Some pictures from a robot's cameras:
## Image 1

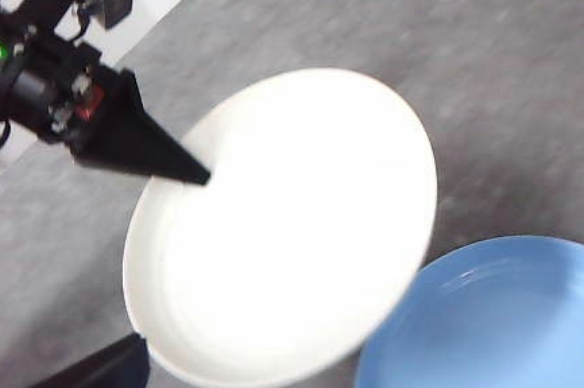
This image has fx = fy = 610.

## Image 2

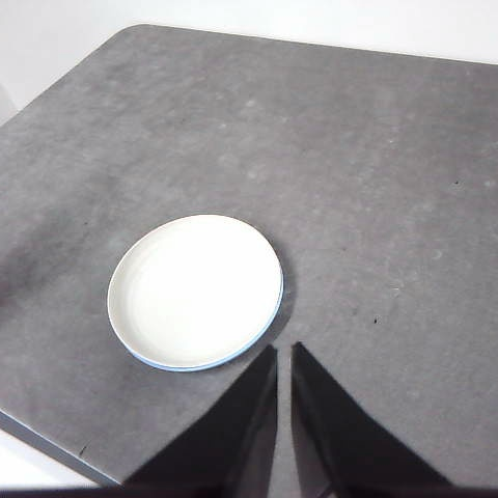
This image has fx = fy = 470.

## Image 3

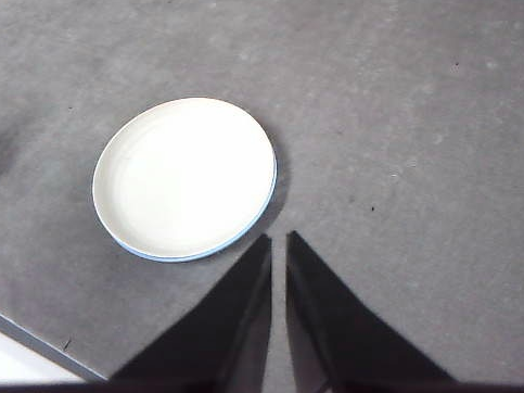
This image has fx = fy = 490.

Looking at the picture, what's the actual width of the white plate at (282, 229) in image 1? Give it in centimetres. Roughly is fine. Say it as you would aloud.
Nineteen centimetres

